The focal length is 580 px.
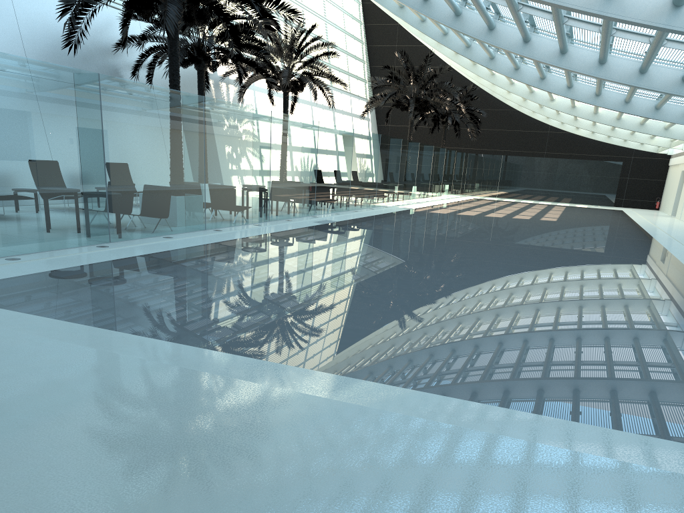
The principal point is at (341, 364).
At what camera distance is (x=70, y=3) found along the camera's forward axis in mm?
10987

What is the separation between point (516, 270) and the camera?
33.8ft

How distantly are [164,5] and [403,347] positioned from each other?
8883 mm

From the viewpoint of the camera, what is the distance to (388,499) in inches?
113

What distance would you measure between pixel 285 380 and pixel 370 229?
1151cm

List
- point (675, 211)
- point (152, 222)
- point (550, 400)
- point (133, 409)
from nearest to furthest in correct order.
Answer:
point (133, 409) < point (550, 400) < point (152, 222) < point (675, 211)

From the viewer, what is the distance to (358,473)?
3098 mm

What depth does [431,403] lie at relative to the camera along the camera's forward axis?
4180mm

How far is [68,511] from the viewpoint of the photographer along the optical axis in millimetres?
2615

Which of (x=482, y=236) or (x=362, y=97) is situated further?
(x=362, y=97)

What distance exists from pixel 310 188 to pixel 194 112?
5.81 m

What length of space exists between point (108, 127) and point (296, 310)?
18.2 ft

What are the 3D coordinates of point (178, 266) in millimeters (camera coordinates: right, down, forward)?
(-2421, -1447, 8596)

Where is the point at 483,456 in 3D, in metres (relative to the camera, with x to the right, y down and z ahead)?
(0.82, 0.53, 3.37)

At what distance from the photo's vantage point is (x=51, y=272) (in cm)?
768

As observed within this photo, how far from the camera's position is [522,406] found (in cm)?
425

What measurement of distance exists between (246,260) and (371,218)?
9.58 m

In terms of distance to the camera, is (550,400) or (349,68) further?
(349,68)

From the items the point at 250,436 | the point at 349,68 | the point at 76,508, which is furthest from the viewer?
the point at 349,68

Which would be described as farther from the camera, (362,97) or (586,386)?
(362,97)

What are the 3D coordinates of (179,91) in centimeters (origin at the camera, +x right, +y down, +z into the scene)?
(-307, -515, 1099)

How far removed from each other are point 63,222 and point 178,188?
9.59ft

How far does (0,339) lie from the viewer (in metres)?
4.81
